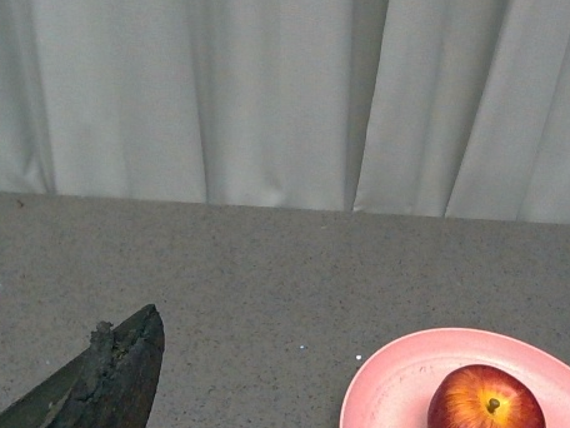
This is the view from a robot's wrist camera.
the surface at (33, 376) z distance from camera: 17 inches
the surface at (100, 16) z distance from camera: 23 inches
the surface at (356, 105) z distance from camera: 24 inches
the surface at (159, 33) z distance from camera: 23 inches
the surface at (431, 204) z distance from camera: 27 inches
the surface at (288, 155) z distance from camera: 26 inches
